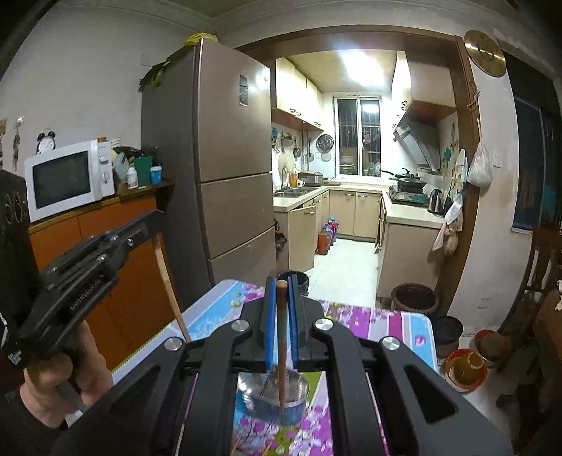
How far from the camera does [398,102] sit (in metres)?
1.73

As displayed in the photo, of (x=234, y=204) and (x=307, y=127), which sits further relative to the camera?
(x=307, y=127)

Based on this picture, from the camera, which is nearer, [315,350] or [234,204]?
[315,350]

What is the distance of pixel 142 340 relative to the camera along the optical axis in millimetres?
839

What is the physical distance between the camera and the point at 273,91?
1.66 m

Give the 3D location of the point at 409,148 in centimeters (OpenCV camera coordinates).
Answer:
(154.0, -101.0, 213.6)

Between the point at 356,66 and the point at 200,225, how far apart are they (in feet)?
8.01

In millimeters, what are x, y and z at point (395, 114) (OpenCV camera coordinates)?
(1347, -1402, 2022)

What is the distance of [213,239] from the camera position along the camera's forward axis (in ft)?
3.12

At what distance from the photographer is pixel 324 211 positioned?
285.8 centimetres

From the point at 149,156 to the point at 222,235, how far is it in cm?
53.5

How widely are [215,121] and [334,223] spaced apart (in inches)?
94.62

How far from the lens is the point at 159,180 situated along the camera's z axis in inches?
33.94

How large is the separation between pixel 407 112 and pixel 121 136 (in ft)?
7.13

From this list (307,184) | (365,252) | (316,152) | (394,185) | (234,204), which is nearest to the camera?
(234,204)

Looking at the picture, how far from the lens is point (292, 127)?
2.76 m

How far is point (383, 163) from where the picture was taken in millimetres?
3027

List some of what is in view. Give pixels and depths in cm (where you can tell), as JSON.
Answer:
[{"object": "microwave", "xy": [66, 178]}, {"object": "orange cabinet", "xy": [133, 280], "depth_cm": 81.6}, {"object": "dark brown chopstick", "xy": [281, 343]}, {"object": "orange basin", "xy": [466, 368]}, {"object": "blue metal cup", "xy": [272, 399], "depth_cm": 25.2}, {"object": "flowered tablecloth", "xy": [369, 322], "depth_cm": 57.2}]
